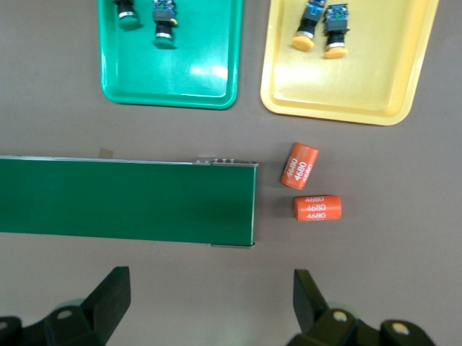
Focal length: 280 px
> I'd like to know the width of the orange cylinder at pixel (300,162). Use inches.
1.8
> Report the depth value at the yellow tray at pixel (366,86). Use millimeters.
509
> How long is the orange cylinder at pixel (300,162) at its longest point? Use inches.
3.2
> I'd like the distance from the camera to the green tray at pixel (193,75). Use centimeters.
52.3
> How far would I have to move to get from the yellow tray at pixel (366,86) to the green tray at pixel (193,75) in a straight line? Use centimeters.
32.1
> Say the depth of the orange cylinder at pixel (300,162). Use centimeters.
51.8
